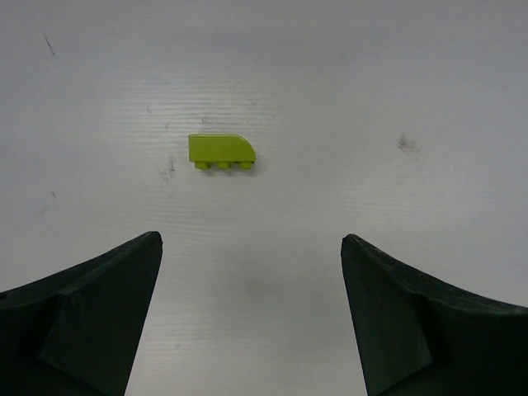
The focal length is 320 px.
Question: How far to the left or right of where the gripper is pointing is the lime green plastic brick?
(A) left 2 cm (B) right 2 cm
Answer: A

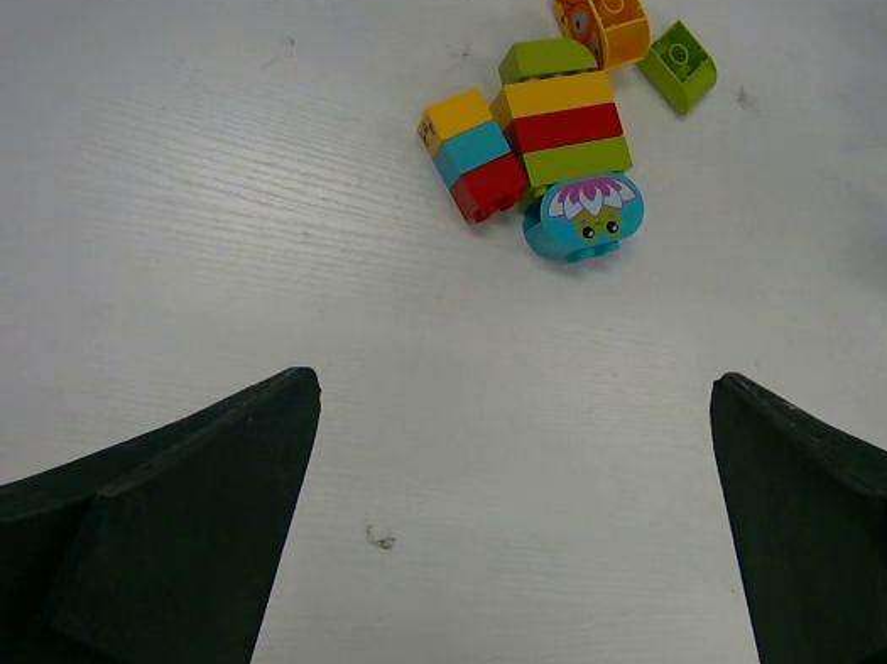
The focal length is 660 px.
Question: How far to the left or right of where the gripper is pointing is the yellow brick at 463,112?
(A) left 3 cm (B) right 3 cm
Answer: A

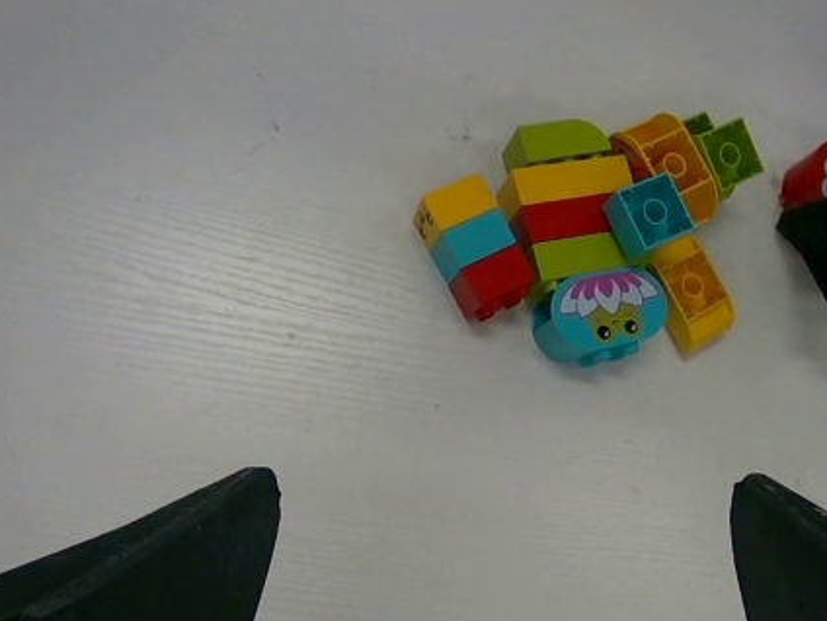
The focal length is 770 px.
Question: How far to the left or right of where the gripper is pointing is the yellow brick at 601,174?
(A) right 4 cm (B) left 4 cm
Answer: A

